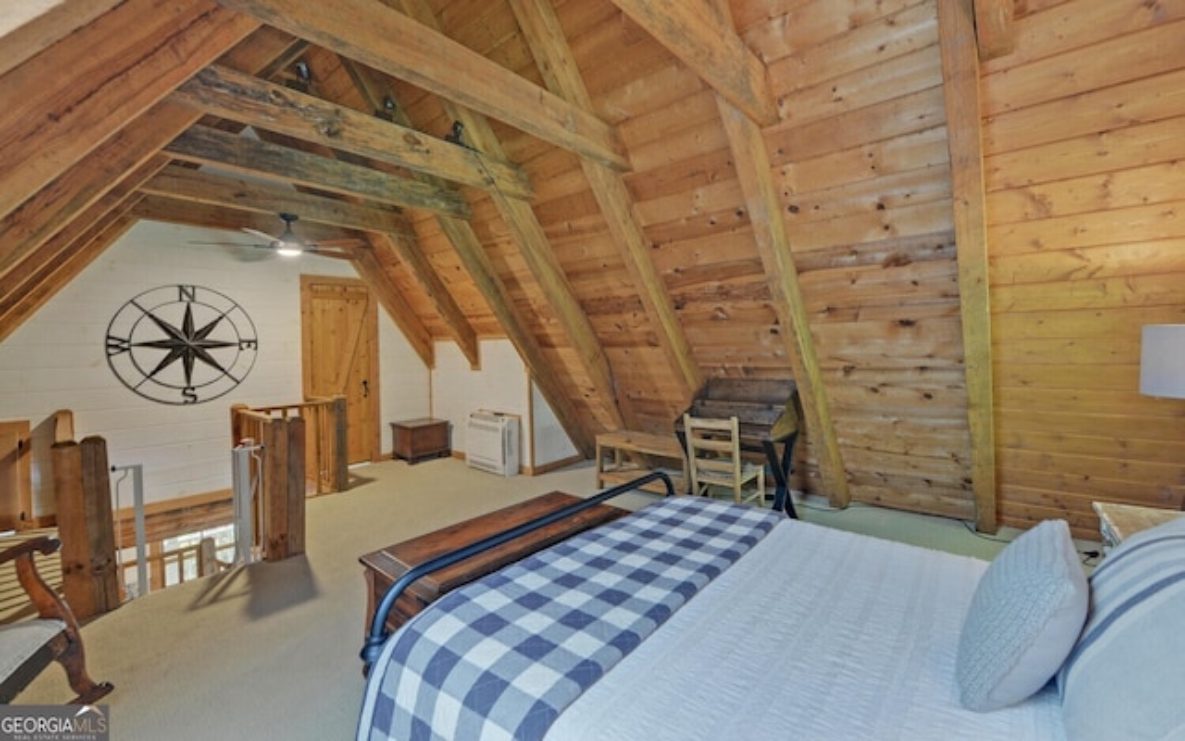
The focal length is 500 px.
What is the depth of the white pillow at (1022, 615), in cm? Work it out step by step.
Endpoints: (1062, 519), (979, 712)
Actual size ≈ 42.5 cm
Size in the image = √((1062 - 979)² + (712 - 519)²) = 210 px
Distance = focal length × actual size / size in the image = 500 × 42.5 / 210 = 101.2 cm
